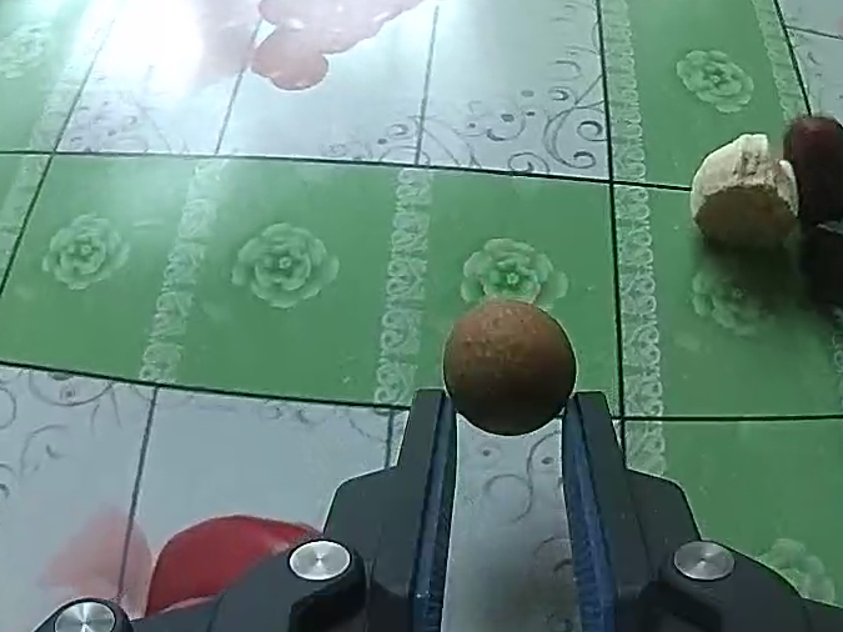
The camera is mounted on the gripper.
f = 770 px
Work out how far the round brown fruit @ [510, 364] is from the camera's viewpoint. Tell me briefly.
Looking through the camera, the round brown fruit @ [510, 364] is about 12.0 cm away.
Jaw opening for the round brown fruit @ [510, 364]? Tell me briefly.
The real-world width of the round brown fruit @ [510, 364] is close to 2.1 cm.
